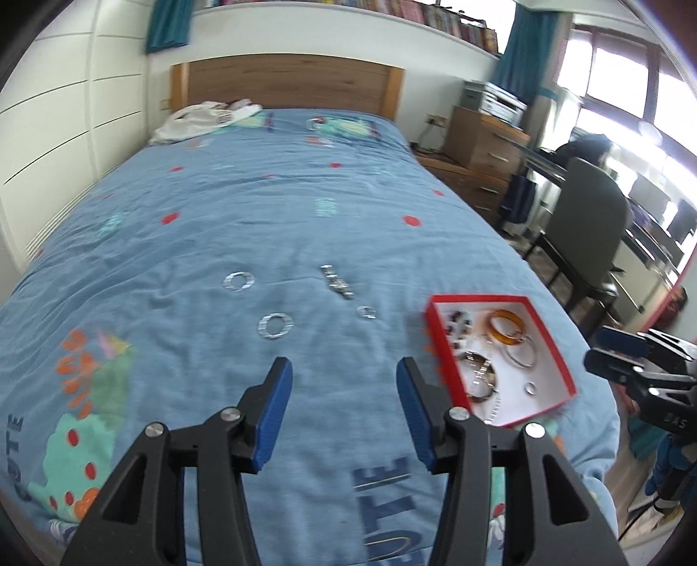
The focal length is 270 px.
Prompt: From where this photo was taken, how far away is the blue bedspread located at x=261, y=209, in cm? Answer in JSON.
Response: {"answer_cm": 53.1}

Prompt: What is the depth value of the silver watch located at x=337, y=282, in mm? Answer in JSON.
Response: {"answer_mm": 404}

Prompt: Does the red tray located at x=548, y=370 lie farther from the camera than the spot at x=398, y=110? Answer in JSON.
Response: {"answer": false}

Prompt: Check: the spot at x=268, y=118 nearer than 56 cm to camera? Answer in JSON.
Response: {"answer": false}

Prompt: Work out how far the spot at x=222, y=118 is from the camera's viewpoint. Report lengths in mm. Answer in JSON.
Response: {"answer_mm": 1054}

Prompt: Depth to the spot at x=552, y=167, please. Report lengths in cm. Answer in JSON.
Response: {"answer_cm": 99.1}

